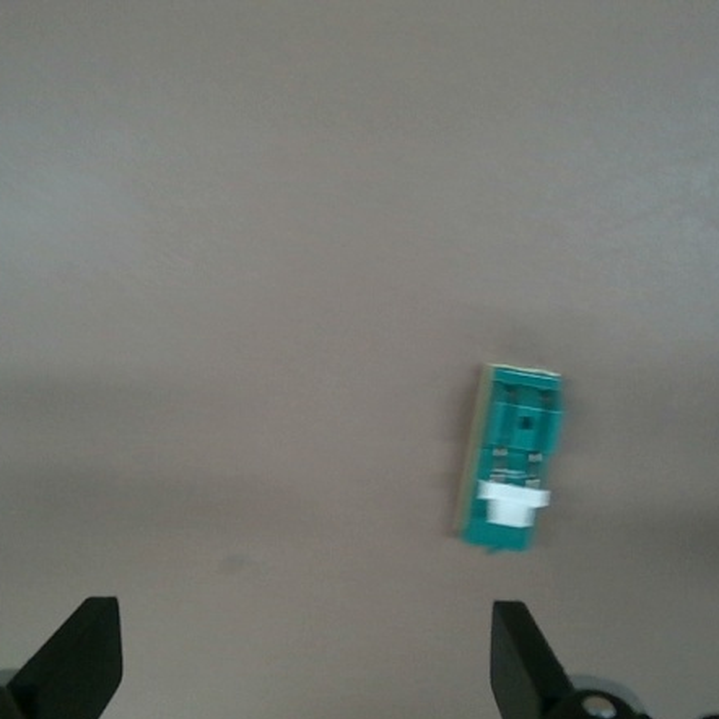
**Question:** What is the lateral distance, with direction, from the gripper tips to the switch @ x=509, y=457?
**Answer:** Maybe 11.4 centimetres to the right.

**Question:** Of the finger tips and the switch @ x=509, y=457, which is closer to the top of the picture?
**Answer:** The switch @ x=509, y=457 is nearer the top of the picture than the finger tips.

